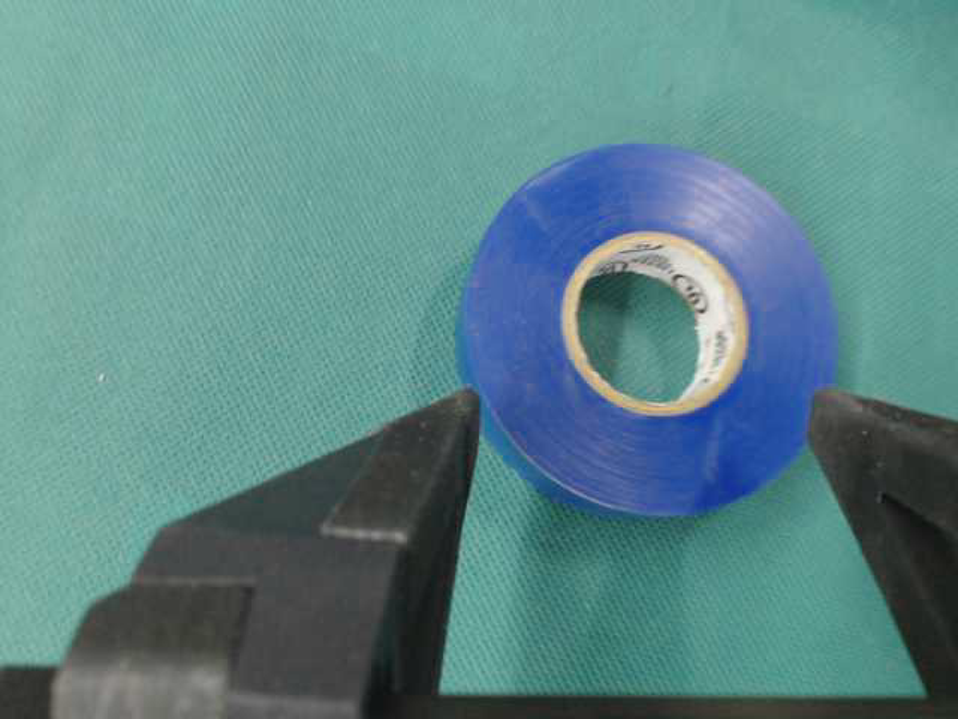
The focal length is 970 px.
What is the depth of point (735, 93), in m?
0.22
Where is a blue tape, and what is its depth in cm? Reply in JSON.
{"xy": [603, 456], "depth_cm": 17.7}
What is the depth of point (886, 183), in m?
0.22
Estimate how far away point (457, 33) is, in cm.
21.0
